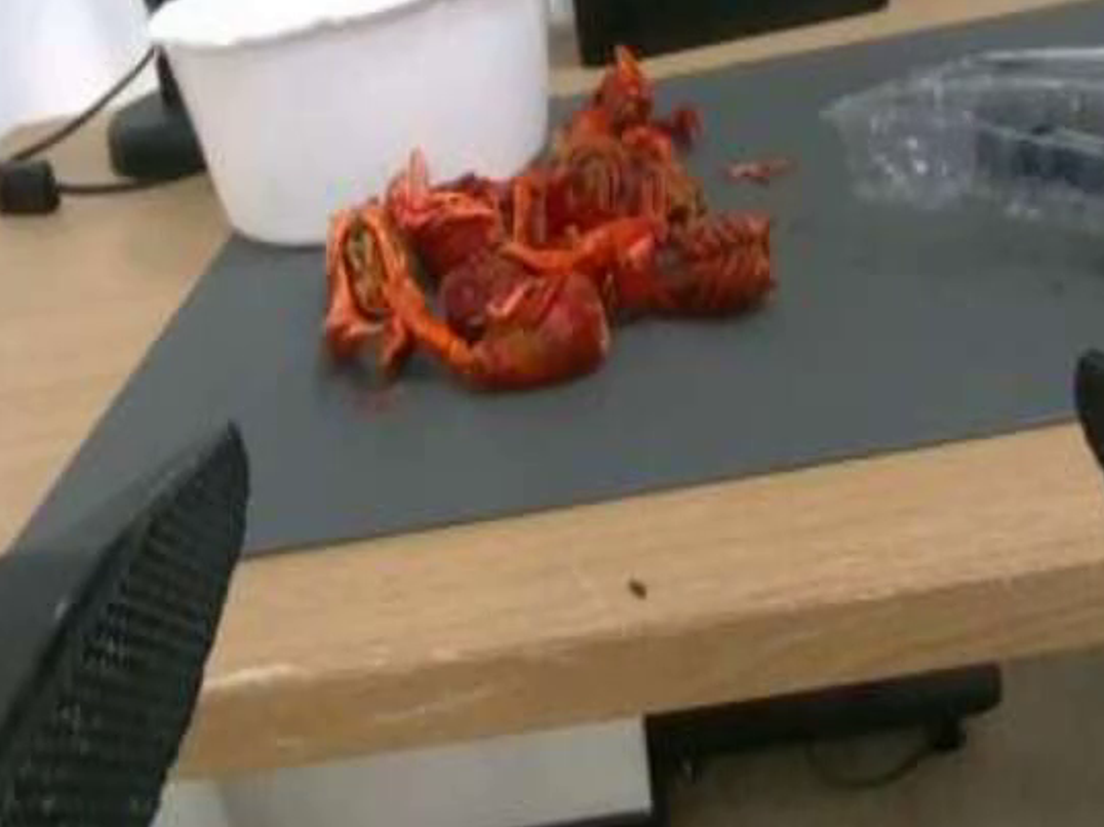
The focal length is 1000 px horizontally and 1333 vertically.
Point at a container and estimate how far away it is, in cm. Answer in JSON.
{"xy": [337, 60], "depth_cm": 46.8}
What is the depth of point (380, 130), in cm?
48.7
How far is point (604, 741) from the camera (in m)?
1.130
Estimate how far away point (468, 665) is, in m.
0.265
